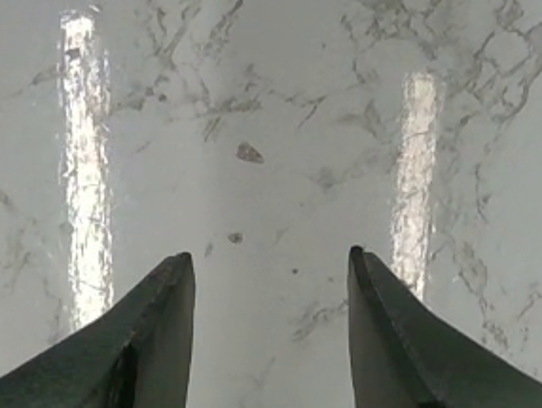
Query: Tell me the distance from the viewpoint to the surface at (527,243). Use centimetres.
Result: 30.0 centimetres
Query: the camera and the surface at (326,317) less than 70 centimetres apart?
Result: Yes
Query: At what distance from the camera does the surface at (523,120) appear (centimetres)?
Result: 28.6 centimetres
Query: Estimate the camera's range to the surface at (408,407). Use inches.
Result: 3.2 inches
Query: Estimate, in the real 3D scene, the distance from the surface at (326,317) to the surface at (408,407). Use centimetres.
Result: 22.3 centimetres
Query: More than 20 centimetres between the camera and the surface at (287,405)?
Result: Yes
